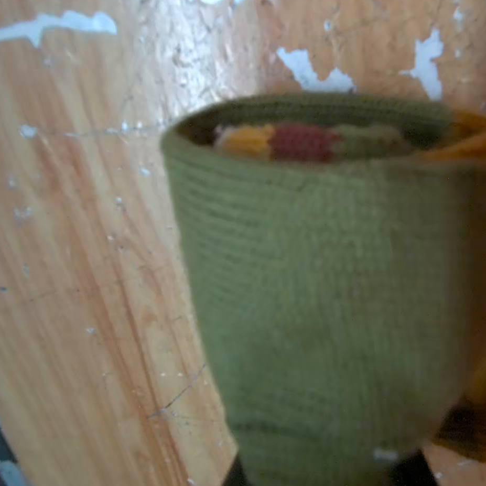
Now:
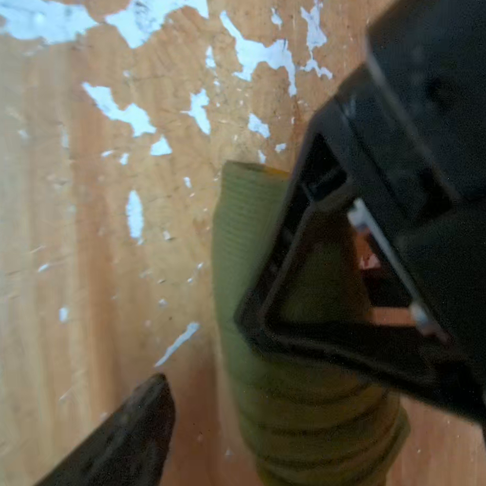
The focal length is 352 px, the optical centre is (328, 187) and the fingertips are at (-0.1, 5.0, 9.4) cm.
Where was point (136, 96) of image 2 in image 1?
[340, 57]
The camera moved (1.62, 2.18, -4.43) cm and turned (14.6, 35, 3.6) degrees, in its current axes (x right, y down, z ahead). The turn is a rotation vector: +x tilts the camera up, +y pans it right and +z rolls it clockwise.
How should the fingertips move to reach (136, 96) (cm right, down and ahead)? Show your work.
Match in image 1: (340, 57)
Lens distortion: small
With the camera's turn undone = (340, 57) rotated by (-14.6, -35, -3.6) degrees = (98, 147)
Shift in y = 147 - 96 = 51 px
Pixels from centre = 147 - 187 = -40 px
Depth = (focal length * move down - pixels from centre * move ahead) / shift = (352 * 2.18 - (-40) * (-4.43)) / 51 = (767.36 - 177.2) / 51 = 590.16 / 51 = 11.6 cm
Right of the camera ≈ -6.3 cm
Down from the camera ≈ -2.8 cm
From the fingertips = (right, down, depth) - fingertips = (-6.3, -2.8, 11.6) - (-0.1, 5.0, 9.4) = (-6.2, -7.8, 2.2) cm
Would closing now pinch that exact spot? no
